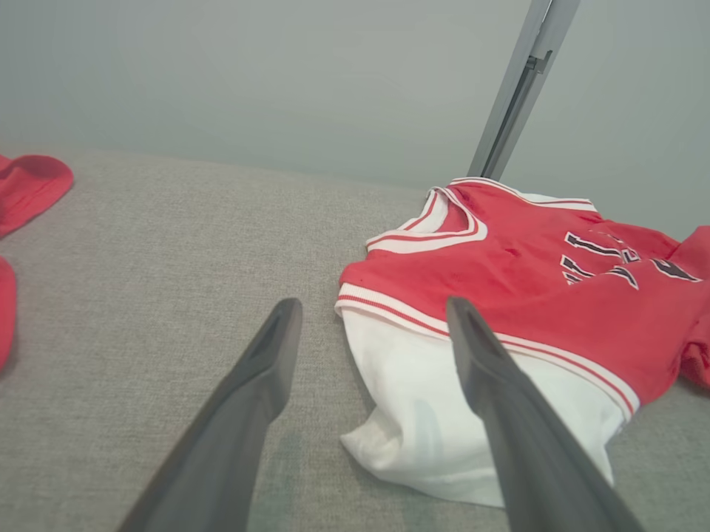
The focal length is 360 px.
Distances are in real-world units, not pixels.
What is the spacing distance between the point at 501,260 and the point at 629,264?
0.102 metres

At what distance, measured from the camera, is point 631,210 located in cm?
73.0

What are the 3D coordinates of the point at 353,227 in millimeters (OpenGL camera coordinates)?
(0, 28, -276)

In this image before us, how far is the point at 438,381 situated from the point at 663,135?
781 millimetres

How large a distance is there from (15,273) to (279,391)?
19.3 centimetres

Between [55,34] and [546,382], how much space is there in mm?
686

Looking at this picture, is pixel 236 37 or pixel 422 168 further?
pixel 422 168

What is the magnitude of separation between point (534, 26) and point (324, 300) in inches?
22.72

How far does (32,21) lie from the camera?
0.481m

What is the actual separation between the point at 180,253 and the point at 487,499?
20.4 centimetres

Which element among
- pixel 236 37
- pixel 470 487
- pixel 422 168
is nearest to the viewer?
pixel 470 487

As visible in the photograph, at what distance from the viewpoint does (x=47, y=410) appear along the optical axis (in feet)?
0.457

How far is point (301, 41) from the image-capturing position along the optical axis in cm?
52.2

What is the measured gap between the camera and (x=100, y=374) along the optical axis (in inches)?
6.04

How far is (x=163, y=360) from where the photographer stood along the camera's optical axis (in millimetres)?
162

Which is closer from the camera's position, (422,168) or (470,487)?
(470,487)

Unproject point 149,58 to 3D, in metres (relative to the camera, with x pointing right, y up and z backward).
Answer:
(-0.281, 0.286, -0.521)

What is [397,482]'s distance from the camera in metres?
0.135

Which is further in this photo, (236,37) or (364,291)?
(236,37)

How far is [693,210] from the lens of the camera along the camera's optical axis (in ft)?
2.413

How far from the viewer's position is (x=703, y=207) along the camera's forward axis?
0.732 m

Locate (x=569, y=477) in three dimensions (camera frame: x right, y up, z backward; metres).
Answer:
(0.034, -0.033, -0.053)

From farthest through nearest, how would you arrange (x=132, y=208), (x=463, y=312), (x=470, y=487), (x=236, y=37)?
(x=236, y=37) → (x=132, y=208) → (x=470, y=487) → (x=463, y=312)
